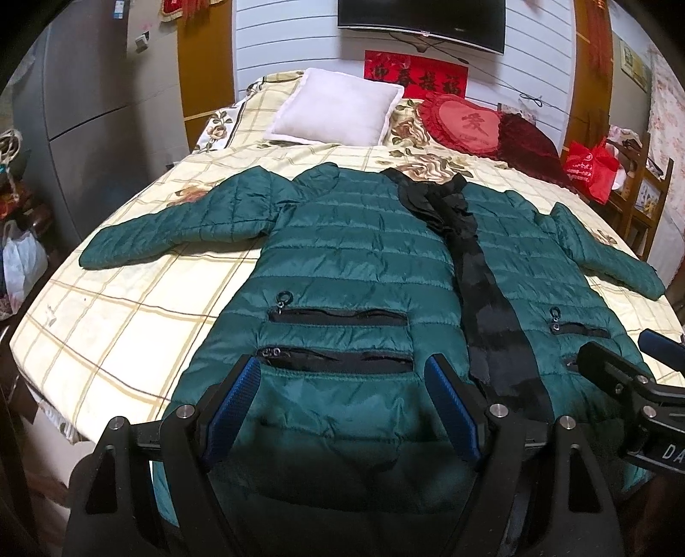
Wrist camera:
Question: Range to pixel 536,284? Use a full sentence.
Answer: From the lens, pixel 536,284 is about 0.243 meters away.

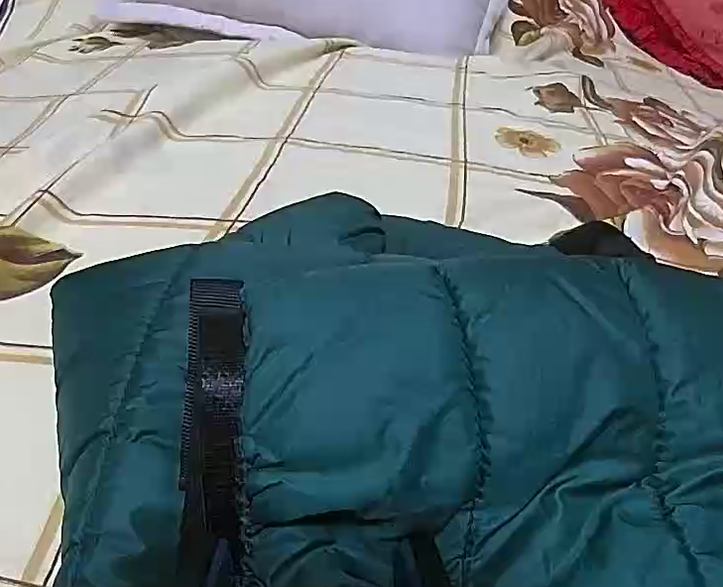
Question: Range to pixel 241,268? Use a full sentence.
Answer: From the lens, pixel 241,268 is about 0.162 meters away.

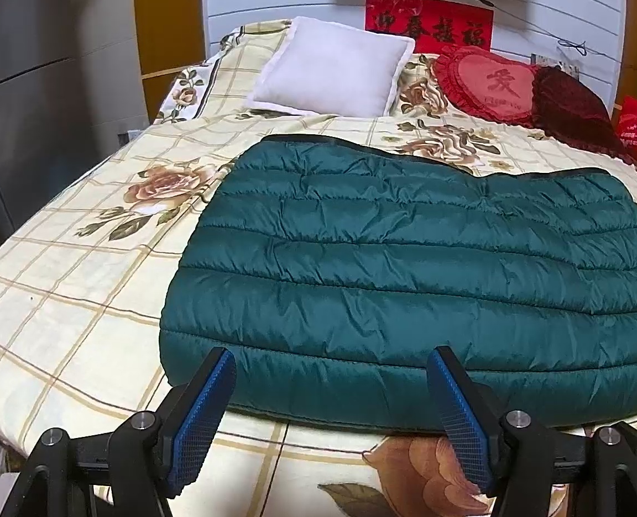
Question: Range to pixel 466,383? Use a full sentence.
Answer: From the lens, pixel 466,383 is about 0.086 meters away.

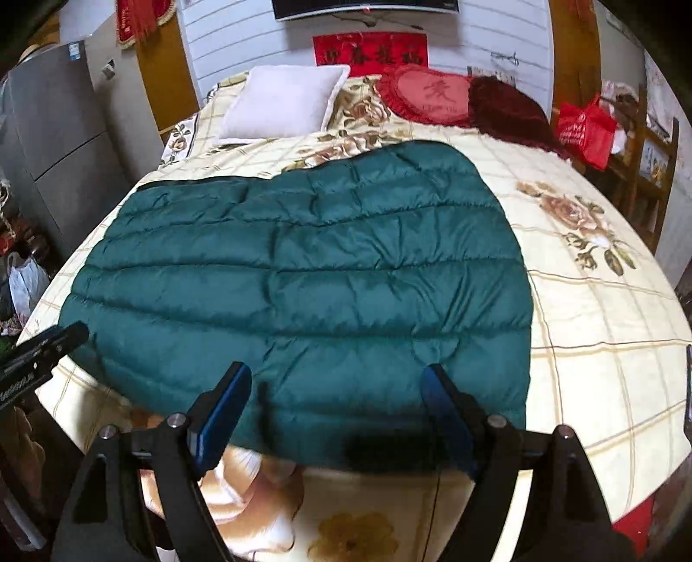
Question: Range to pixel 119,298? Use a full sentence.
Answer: From the lens, pixel 119,298 is about 0.165 meters away.

